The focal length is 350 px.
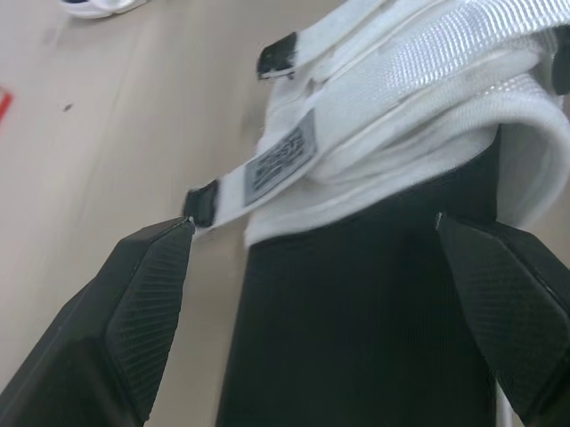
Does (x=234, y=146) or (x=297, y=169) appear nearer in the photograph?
(x=297, y=169)

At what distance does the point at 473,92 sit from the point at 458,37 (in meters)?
0.014

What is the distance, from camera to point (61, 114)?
0.990 feet

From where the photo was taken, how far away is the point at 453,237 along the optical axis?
90 mm

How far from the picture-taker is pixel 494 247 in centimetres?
7.2

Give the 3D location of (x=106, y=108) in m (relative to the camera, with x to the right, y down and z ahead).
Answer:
(-0.142, -0.081, 0.276)

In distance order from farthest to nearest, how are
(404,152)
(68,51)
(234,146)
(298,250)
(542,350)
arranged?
(68,51) > (234,146) > (298,250) > (404,152) > (542,350)

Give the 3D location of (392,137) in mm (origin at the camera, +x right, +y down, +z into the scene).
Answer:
(29, -20, 97)

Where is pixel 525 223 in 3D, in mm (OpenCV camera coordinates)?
(67, 4, 97)

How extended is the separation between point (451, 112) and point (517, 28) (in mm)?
22

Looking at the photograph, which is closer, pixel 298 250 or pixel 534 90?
pixel 534 90

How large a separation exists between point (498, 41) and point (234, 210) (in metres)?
0.095

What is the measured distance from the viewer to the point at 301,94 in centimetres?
14.0

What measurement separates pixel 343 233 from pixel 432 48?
61mm

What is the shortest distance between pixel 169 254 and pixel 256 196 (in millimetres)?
47

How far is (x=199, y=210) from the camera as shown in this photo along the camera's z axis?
15.3 cm

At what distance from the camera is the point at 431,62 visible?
8.8 centimetres

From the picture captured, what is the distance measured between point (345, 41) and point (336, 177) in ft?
0.171

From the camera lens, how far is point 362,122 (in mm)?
100

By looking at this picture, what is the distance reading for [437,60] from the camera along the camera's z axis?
8.7cm

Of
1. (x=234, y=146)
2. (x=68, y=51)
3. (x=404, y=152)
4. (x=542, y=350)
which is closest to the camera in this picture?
(x=542, y=350)

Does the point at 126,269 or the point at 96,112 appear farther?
the point at 96,112

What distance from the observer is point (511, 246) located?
0.069m
